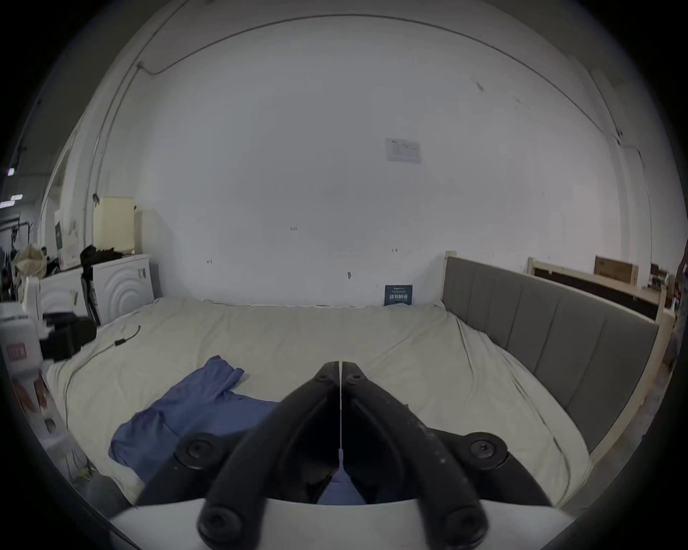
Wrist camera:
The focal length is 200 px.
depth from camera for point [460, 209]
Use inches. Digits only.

44.7

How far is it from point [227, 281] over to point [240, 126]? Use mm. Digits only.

1106

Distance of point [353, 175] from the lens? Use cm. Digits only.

111.9

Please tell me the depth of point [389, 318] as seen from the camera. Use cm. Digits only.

98.7

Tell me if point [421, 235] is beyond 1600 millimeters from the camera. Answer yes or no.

no

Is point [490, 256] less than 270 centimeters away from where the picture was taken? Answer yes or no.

yes

